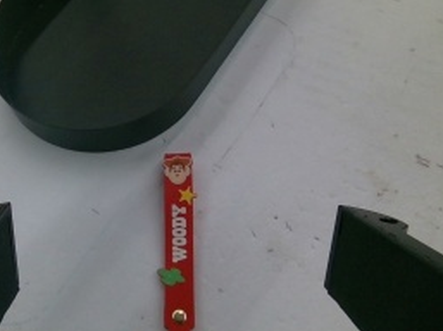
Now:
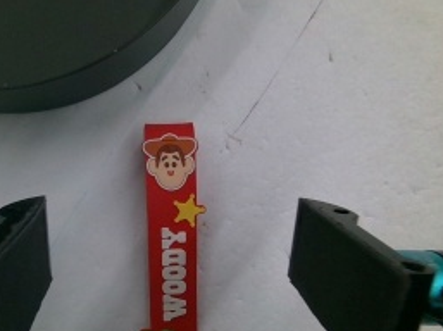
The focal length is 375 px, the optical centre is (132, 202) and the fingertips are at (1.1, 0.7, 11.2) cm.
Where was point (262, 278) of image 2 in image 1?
[237, 245]
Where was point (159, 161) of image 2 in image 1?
[171, 169]
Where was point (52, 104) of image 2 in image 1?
[113, 145]
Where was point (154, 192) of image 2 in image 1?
[167, 184]
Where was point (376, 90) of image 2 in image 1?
[301, 141]
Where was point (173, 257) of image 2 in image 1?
[178, 222]
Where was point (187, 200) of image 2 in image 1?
[186, 189]
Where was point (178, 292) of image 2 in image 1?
[181, 244]
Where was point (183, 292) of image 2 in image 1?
[184, 244]
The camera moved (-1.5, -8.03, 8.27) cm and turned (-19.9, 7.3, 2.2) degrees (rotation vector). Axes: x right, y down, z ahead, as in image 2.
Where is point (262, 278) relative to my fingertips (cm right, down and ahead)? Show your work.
In image 1: (237, 245)
Lens distortion: small
With the camera's turn undone = (237, 245) rotated by (19.9, -7.3, -2.2) degrees = (187, 110)
Parallax in y = 110 - 278 = -168 px
Pixels from centre = 110 - 202 = -92 px
Depth = (focal length * move down - pixels from centre * move ahead) / parallax = (375 * (-8.03) - (-92) * 8.27) / (-168) = (-3011.25 - (-760.84)) / (-168) = -2250.41 / (-168) = 13.4 cm
Right of the camera = (x - centre x) * depth / focal length = (262 - 132) * 13.4 / 375 = 4.6 cm
Down from the camera = (y - centre y) * depth / focal length = (278 - 202) * 13.4 / 375 = 2.7 cm
Offset = (right, down, depth) - fingertips = (4.6, 2.7, 13.4) - (1.1, 0.7, 11.2) = (3.5, 2.0, 2.2) cm
Is that point where the fingertips would close? no
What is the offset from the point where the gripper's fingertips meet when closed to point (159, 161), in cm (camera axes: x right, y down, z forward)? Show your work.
In image 1: (171, 169)
Lens distortion: small
With the camera's turn undone = (171, 169) rotated by (19.9, -7.3, -2.2) degrees = (120, 27)
Parallax in y = 27 - 161 = -134 px
Pixels from centre = 27 - 202 = -175 px
Depth = (focal length * move down - pixels from centre * move ahead) / parallax = (375 * (-8.03) - (-175) * 8.27) / (-134) = (-3011.25 - (-1447.25)) / (-134) = -1564 / (-134) = 11.7 cm
Right of the camera = (x - centre x) * depth / focal length = (159 - 132) * 11.7 / 375 = 0.8 cm
Down from the camera = (y - centre y) * depth / focal length = (161 - 202) * 11.7 / 375 = -1.3 cm
Offset = (right, down, depth) - fingertips = (0.8, -1.3, 11.7) - (1.1, 0.7, 11.2) = (-0.3, -2.0, 0.5) cm
Is that point where the fingertips would close? maybe
